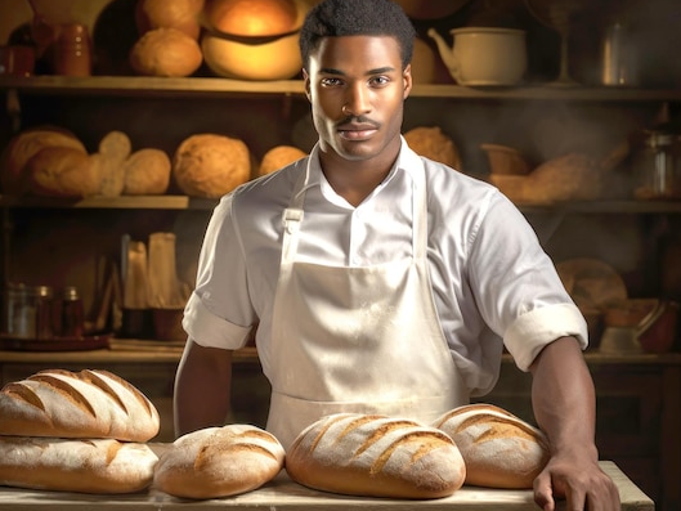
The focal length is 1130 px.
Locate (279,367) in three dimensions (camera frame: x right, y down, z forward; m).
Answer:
(-0.11, 0.20, 2.01)

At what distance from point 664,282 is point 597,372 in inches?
22.2

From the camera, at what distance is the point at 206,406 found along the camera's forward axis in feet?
6.87

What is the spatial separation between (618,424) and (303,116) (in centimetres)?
144

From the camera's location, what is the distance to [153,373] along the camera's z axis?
11.4ft

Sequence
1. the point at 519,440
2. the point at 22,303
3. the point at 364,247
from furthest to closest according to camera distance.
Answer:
the point at 22,303 → the point at 364,247 → the point at 519,440

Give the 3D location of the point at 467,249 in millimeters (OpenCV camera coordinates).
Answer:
(216, -11, 1916)

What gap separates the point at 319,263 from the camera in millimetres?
1953

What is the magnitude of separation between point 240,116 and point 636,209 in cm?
134

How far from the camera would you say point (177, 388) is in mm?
2106

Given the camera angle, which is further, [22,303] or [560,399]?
[22,303]

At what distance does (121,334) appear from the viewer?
362 centimetres

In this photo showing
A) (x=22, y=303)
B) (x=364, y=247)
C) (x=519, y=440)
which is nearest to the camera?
(x=519, y=440)

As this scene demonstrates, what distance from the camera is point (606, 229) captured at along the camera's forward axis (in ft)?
12.7

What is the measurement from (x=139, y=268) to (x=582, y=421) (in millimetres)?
2255

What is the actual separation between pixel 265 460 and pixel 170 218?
8.09 ft

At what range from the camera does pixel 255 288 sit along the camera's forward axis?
2.05 m

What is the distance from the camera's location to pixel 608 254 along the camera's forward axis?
3887 millimetres

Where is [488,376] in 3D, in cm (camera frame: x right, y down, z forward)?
(26, 21, 199)

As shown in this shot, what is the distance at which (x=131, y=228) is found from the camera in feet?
12.7

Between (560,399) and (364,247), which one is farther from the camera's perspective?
(364,247)

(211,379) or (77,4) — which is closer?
(211,379)

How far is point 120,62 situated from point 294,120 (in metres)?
0.61
